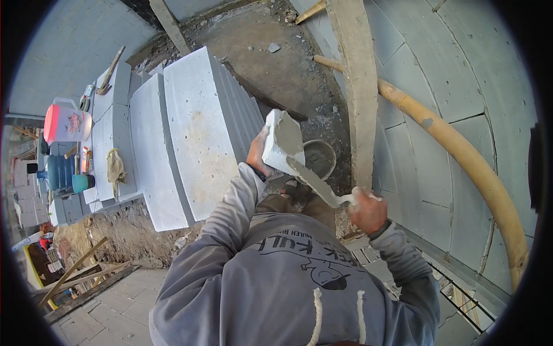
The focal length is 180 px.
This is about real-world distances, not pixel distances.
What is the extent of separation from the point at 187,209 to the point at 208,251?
293mm

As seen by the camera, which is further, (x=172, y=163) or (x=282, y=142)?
(x=172, y=163)

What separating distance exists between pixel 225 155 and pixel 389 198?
926 mm

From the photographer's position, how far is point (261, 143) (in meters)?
0.43

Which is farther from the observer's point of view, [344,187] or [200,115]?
[344,187]

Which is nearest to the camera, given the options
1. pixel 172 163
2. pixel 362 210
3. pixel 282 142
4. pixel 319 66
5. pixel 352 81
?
pixel 362 210

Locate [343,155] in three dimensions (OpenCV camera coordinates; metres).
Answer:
(0.528, -0.098, 1.234)

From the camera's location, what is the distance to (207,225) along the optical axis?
34.4cm

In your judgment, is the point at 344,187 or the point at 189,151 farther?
the point at 344,187

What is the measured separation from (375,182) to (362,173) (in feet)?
1.22

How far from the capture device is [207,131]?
0.51 meters

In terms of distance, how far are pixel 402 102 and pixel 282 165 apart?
1.384 ft

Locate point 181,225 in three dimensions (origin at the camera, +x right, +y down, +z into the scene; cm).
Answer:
(-30.9, 19.3, 53.1)

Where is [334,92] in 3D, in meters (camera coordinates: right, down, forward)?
(0.478, -0.587, 1.214)

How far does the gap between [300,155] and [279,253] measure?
25.0 centimetres

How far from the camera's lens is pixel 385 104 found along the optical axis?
2.182ft

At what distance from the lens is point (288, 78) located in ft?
4.18

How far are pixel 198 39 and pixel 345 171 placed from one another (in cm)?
189.8

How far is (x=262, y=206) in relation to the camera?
612 mm

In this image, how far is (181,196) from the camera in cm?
52.1

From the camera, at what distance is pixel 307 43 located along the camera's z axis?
4.078 ft

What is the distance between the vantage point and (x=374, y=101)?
1.696ft

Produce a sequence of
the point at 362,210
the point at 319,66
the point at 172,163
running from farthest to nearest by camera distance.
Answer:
the point at 319,66
the point at 172,163
the point at 362,210
